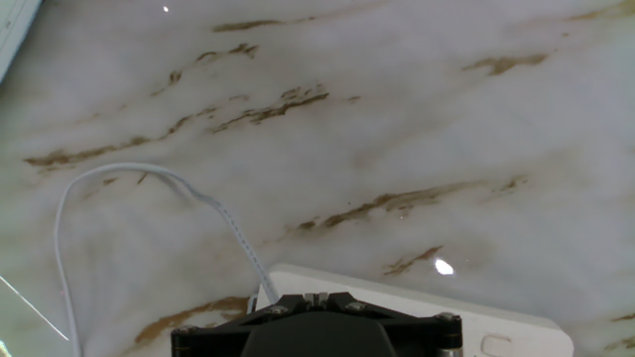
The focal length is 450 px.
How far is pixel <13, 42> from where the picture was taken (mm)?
Estimated at 309 mm.

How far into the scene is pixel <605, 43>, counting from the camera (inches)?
11.8 in or so.

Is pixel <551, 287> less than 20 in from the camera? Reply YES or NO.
YES.

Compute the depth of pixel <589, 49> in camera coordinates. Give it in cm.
Estimated at 30.1 cm.

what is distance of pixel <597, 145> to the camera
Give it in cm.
It's 30.5 cm away.

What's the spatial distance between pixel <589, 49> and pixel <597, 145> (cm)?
I'd say 6.5 cm.

